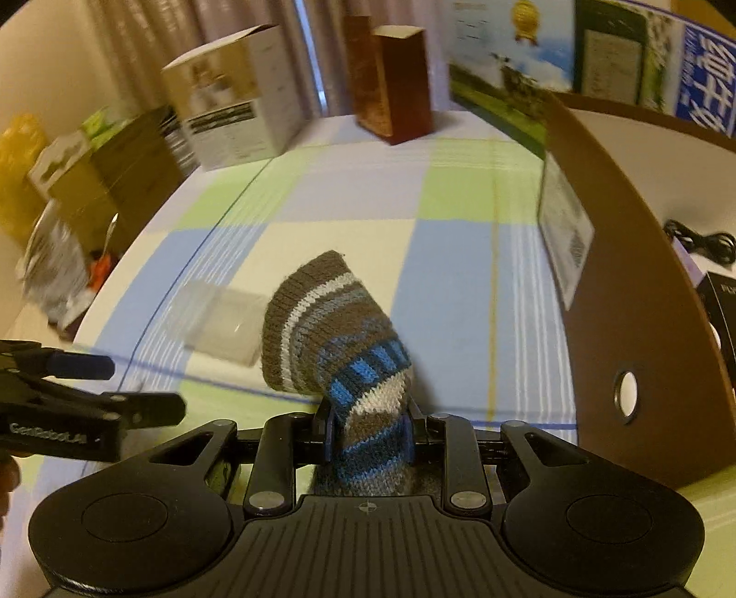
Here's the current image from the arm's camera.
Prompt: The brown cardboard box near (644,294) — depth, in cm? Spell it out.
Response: Ten centimetres.

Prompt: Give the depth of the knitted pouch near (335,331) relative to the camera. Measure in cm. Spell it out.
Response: Thirteen centimetres.

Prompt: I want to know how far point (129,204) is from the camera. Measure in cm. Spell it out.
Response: Eighty-four centimetres.

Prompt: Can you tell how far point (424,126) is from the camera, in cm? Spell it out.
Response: Thirty-nine centimetres.

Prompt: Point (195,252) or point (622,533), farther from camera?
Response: Point (195,252).

